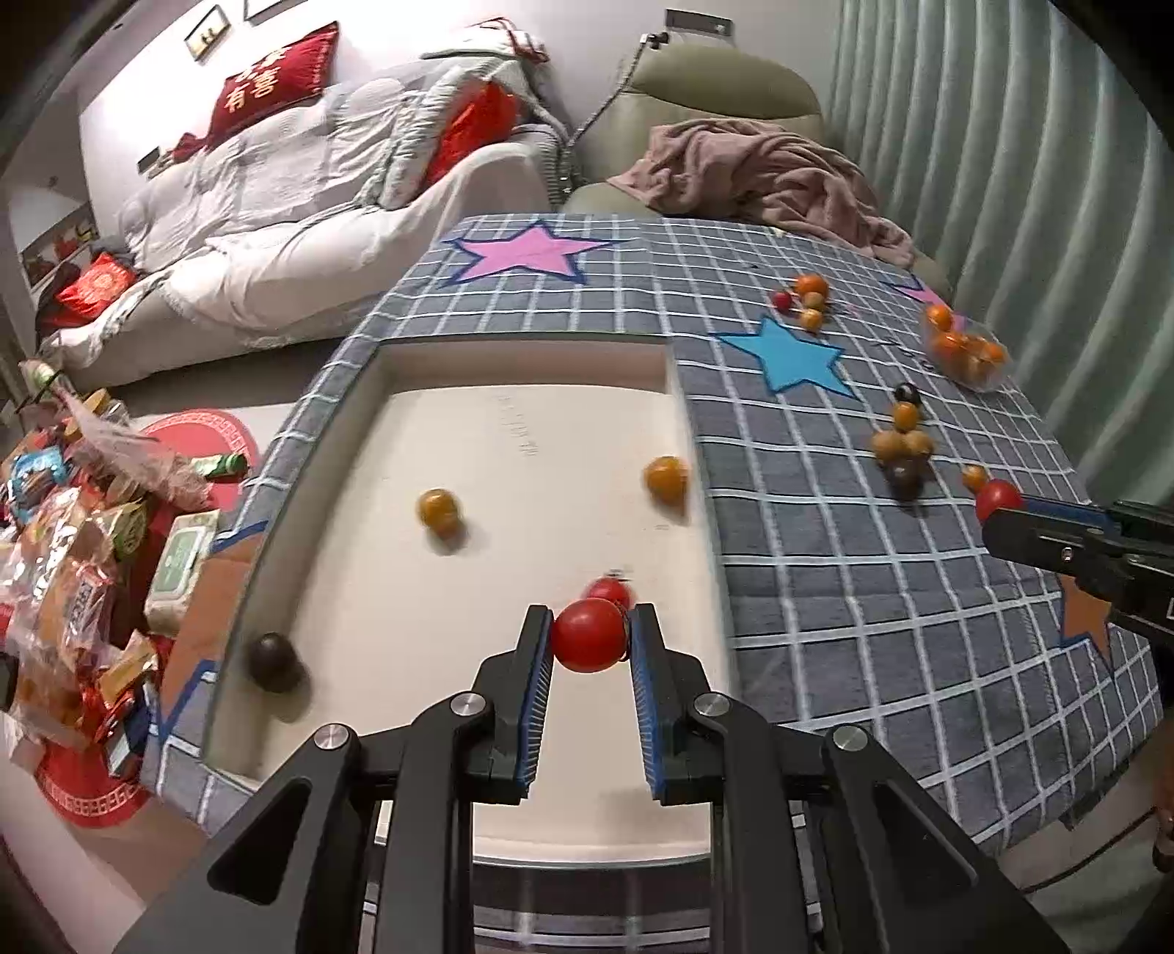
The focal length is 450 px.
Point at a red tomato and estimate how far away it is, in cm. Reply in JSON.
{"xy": [588, 634], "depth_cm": 10.9}
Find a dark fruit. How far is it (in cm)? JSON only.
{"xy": [268, 660], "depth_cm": 15.1}
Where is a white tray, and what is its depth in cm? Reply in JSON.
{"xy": [527, 367], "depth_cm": 29.8}
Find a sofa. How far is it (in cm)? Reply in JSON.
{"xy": [278, 191], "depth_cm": 111.1}
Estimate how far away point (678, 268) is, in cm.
45.0
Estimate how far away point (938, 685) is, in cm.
16.8
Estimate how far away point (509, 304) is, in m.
0.382
